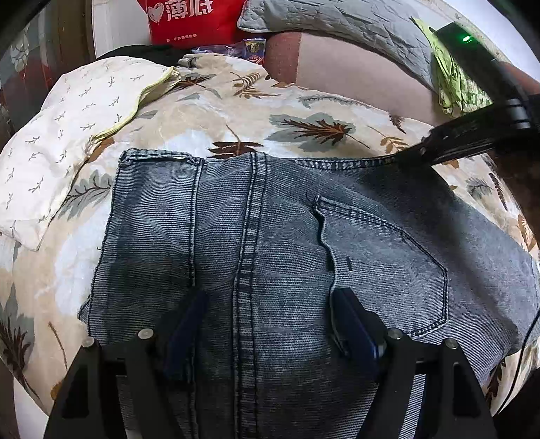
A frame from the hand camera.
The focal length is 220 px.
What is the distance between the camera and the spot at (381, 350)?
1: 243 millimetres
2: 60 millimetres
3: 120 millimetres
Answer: 2
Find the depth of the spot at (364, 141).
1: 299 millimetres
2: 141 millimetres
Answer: 1
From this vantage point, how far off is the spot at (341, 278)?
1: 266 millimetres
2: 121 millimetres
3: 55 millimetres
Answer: 2
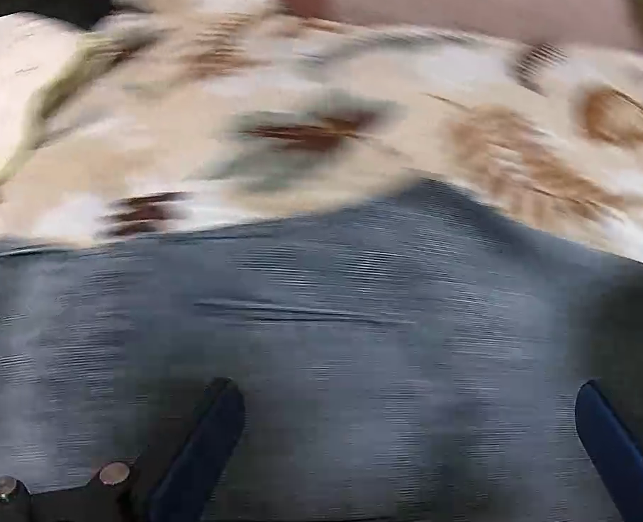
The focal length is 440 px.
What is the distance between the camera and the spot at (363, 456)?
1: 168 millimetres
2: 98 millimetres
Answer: 1
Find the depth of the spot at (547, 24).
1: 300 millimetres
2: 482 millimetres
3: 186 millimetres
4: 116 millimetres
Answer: 2
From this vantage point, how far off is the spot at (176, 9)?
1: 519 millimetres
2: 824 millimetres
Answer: 1
